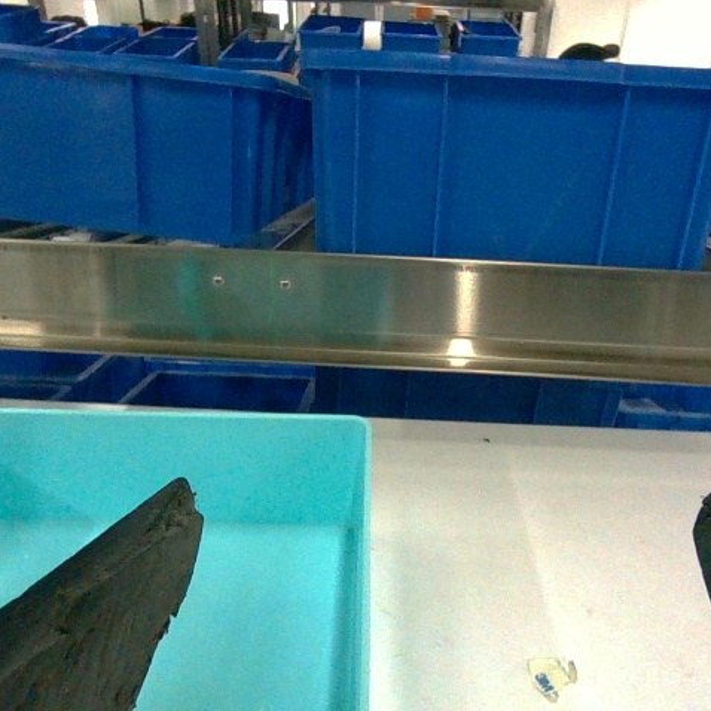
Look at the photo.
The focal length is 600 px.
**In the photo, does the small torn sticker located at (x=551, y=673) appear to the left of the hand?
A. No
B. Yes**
A. No

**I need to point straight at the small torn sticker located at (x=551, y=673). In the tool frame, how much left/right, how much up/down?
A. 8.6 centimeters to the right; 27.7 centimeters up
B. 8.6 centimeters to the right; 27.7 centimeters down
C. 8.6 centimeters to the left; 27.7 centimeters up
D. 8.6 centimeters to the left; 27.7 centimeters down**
B. 8.6 centimeters to the right; 27.7 centimeters down

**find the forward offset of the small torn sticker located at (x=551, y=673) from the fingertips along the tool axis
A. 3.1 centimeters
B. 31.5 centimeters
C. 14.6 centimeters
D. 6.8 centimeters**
C. 14.6 centimeters

